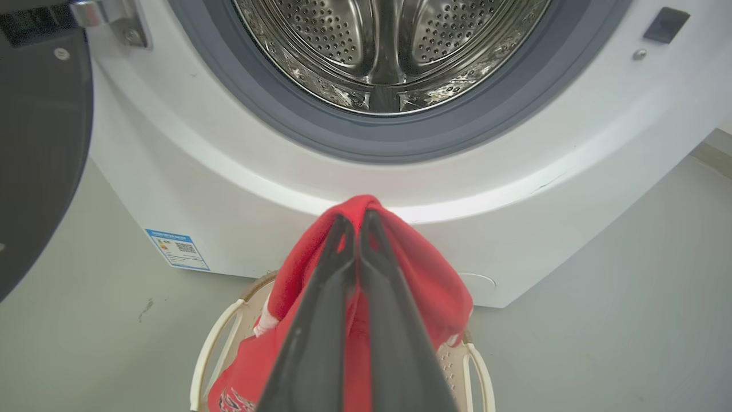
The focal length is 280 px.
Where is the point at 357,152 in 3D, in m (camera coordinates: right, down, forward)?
(-0.007, -0.047, 0.296)

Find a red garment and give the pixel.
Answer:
[426, 275]

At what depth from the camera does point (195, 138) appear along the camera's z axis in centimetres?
29.1

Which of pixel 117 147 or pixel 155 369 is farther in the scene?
pixel 155 369

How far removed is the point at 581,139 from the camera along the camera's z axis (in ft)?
0.847

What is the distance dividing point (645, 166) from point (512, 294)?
28.7cm

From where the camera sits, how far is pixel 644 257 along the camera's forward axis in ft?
2.166

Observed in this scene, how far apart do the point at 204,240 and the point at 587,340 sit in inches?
27.46

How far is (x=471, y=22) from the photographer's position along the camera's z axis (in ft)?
1.745

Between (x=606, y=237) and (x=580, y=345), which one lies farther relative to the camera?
(x=606, y=237)

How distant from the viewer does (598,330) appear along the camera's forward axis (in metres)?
0.523

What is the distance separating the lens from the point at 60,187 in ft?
0.708

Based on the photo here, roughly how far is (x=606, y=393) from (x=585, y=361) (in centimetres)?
5.4

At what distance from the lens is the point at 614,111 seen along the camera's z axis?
23.7cm

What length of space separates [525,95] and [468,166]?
8.6 cm

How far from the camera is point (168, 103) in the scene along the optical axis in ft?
0.882

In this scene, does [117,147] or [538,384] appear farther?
[538,384]

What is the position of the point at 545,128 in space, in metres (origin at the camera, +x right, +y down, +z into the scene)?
(0.171, -0.065, 0.259)
